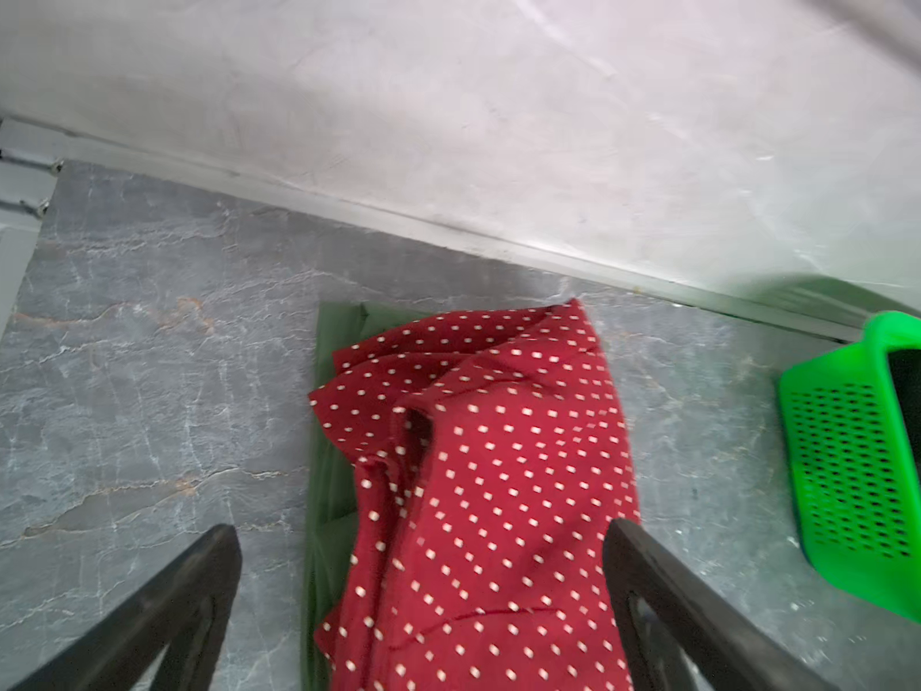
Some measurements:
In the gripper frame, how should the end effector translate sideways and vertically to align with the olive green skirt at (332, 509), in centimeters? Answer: Left by 5.5cm, down by 10.8cm.
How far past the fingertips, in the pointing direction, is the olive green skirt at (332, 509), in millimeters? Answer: 101mm.
